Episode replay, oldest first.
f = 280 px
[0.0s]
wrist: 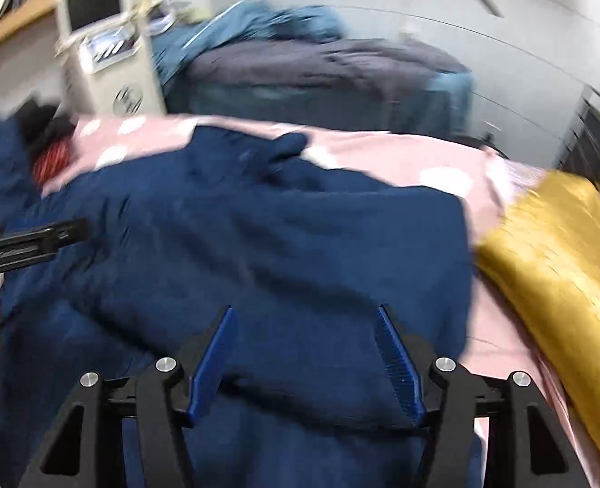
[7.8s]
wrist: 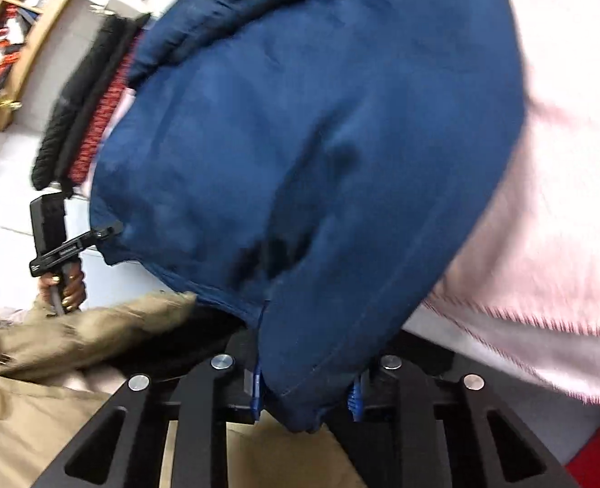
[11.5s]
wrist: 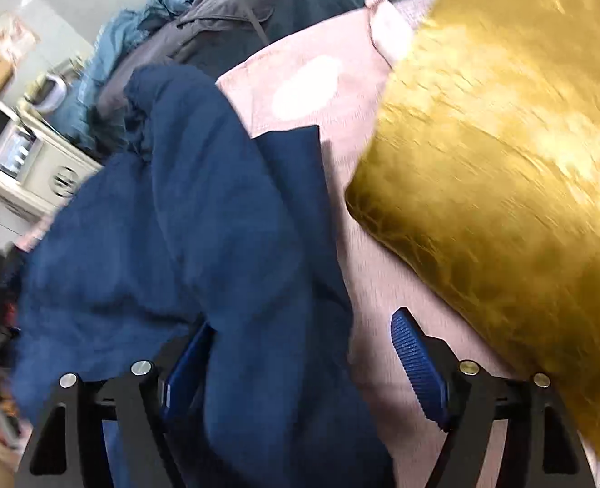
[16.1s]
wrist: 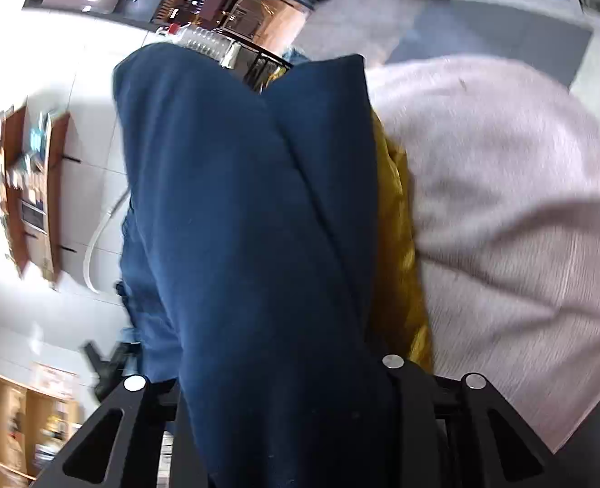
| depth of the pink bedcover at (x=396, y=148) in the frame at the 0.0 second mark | 406 millimetres |
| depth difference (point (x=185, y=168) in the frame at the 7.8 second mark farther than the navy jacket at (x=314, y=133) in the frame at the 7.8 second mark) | 71 millimetres |
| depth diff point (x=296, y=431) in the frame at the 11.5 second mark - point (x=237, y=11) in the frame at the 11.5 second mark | -354 millimetres |
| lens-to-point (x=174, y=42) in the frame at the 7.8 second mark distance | 314 millimetres |
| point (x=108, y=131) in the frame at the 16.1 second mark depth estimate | 1029 millimetres |
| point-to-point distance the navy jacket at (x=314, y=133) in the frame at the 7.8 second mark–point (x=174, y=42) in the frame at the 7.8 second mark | 353 millimetres |
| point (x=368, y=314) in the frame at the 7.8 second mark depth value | 81 millimetres |
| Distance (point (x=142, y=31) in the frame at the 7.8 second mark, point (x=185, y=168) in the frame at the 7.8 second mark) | 653 millimetres |
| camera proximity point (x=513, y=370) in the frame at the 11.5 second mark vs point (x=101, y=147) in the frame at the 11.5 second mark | point (x=513, y=370) in the frame at the 11.5 second mark |
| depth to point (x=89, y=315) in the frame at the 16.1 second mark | 1885 millimetres |
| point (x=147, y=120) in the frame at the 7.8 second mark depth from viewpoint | 304 millimetres |
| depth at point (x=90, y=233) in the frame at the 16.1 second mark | 1376 millimetres |
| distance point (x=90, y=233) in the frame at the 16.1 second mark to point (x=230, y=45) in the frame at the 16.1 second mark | 1450 millimetres |
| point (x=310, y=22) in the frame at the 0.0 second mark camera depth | 1058 millimetres |
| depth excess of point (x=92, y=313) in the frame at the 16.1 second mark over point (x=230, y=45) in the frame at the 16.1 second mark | 1307 millimetres |
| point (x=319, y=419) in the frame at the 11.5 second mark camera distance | 84 millimetres |
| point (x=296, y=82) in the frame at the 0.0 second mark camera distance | 790 millimetres |
